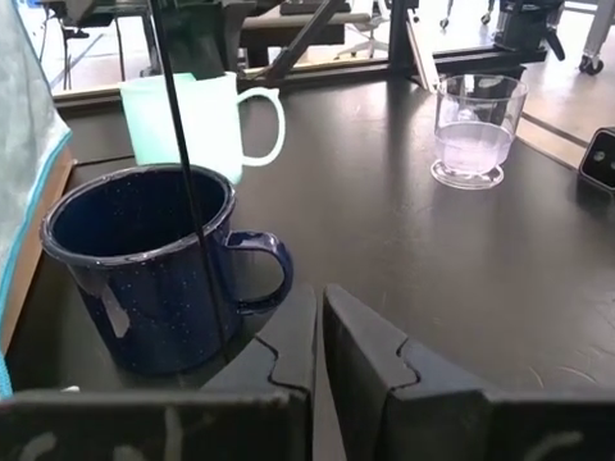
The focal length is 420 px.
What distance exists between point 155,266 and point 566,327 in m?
0.244

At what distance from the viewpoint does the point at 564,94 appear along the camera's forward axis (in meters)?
3.263

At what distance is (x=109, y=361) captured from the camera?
0.791 ft

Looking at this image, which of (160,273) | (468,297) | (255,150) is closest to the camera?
(160,273)

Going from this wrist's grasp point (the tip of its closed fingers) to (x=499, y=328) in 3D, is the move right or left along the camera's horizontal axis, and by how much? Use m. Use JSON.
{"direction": "right", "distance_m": 0.114}

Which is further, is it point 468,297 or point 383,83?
point 383,83

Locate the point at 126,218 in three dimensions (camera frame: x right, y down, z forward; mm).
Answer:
(-117, -8, 259)

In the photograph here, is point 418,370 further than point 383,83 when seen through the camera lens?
No

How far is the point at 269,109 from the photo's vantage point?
60.5cm

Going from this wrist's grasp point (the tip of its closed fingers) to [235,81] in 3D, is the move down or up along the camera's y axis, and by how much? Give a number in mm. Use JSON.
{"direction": "up", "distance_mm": 141}

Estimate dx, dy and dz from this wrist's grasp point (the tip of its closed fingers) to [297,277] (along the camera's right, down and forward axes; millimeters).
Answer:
(-11, 14, 192)

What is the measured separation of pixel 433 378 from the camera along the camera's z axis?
6.1cm

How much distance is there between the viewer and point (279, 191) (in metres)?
0.407

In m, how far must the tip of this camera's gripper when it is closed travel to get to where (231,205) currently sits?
0.122

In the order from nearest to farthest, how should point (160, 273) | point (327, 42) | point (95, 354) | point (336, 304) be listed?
point (336, 304) < point (160, 273) < point (95, 354) < point (327, 42)

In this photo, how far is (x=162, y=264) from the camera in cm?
18.9

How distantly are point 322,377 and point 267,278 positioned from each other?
91 millimetres

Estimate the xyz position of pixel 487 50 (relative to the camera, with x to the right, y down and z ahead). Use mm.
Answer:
(332, -334, 790)

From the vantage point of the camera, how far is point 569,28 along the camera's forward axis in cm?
374.9

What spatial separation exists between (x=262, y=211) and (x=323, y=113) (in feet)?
0.852

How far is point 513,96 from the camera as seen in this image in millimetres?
363

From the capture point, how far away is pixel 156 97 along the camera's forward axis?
0.303 meters

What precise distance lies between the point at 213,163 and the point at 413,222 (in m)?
0.173

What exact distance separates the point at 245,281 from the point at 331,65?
21.66 inches

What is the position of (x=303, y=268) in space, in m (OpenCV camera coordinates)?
(-0.004, 0.028, 0.310)

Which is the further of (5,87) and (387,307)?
(5,87)

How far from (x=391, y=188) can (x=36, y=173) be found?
1.047 ft
